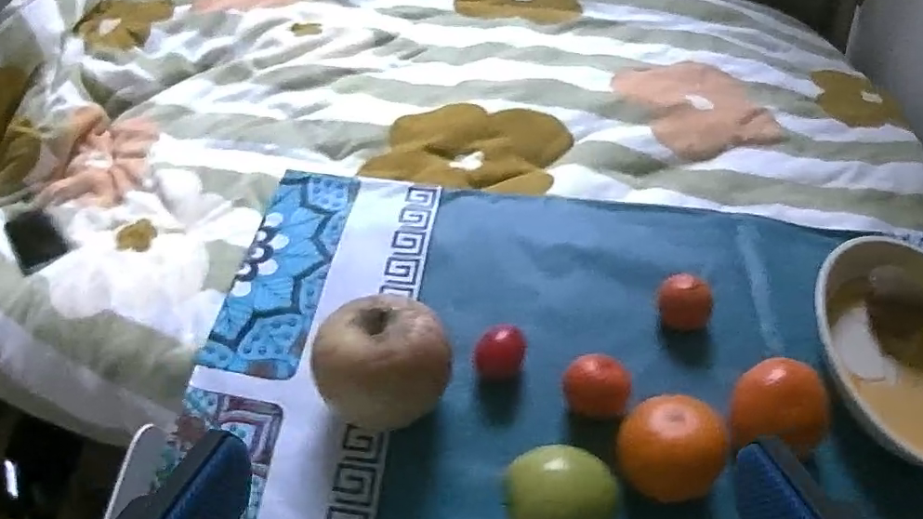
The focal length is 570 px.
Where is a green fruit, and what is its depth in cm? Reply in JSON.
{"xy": [557, 490], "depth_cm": 23.5}
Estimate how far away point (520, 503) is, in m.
0.237
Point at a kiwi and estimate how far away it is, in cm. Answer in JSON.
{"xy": [898, 305], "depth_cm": 33.2}
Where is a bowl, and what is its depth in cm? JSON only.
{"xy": [857, 255], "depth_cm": 37.1}
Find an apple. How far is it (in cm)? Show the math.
Position in the image: (382, 352)
Opposite edges: (310, 363), (451, 363)
Span in pixels = 451 - 310 = 141 px
Physical span: about 7.0 cm
Distance from the camera = focal length * physical span / span in pixels = 570 * 7.0 / 141 = 28.3 cm
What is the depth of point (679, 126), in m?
0.826
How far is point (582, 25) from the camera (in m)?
1.019
